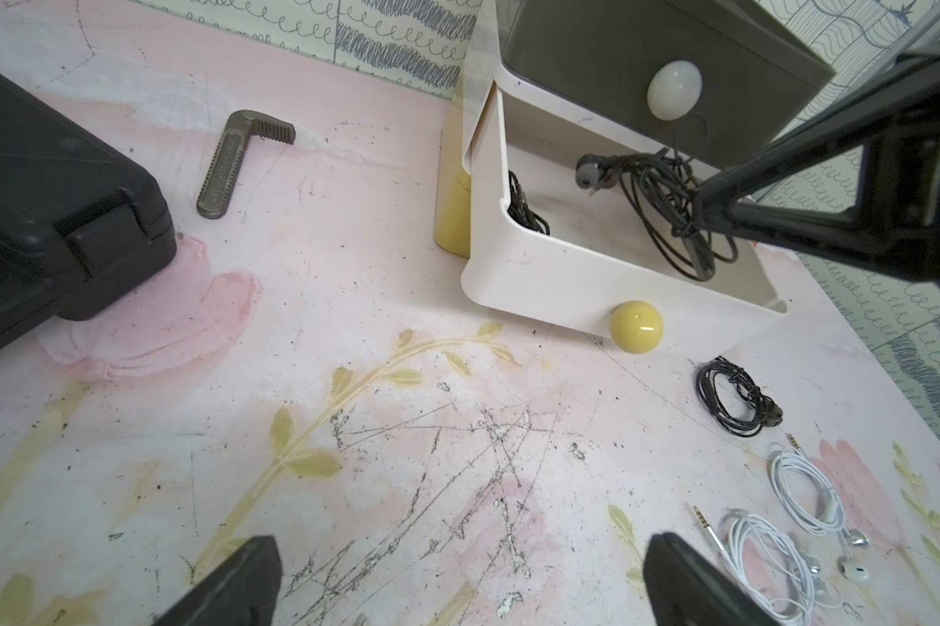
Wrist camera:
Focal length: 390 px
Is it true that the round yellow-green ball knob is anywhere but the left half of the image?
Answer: Yes.
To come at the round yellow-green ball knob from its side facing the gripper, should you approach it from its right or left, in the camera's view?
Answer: Left.
